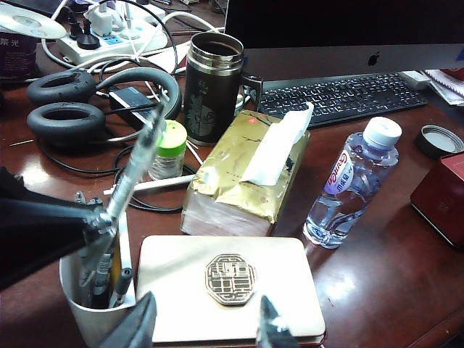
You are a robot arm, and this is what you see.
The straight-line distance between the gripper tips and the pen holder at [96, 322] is 20 centimeters.
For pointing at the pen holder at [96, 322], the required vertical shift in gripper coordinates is down.
